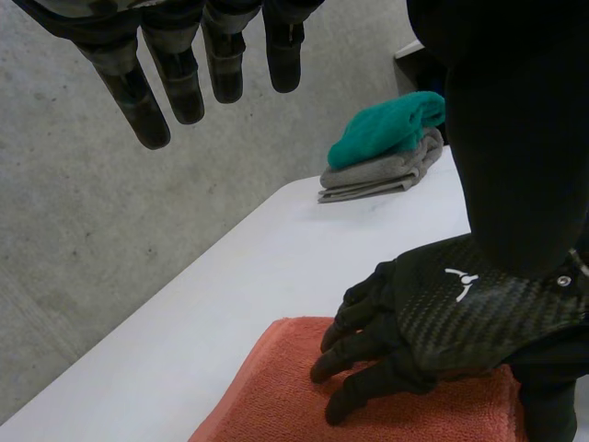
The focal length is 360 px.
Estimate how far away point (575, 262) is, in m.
0.175
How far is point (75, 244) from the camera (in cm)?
62.3
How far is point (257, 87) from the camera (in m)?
0.979
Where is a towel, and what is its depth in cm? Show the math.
Pixel: (389, 126)
Endpoints: (377, 105), (393, 152)
Span in the image = √((393 − 377)² + (152 − 105)²) = 50 px
Real span ≈ 8.9 cm
Distance from the camera = focal length × real span ÷ span in the image = 360 × 8.9 ÷ 50 = 64.1 cm
